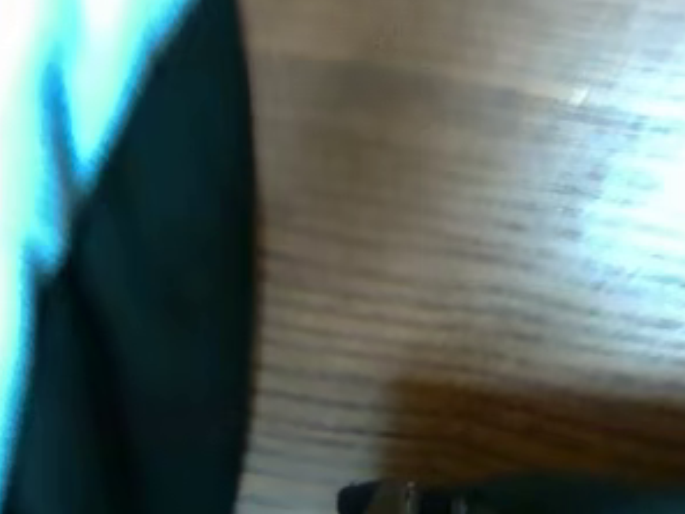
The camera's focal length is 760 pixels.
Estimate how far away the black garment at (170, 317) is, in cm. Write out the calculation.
Real size ≈ 3.7 cm
Edges: (41, 287), (251, 337)
Size in the image = √((251 − 41)² + (337 − 287)²) = 216 px
Depth = focal length × real size / size in the image = 760 × 3.7 / 216 = 13.0 cm
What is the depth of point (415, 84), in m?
0.141
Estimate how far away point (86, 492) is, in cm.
13.7
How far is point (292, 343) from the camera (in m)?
0.148
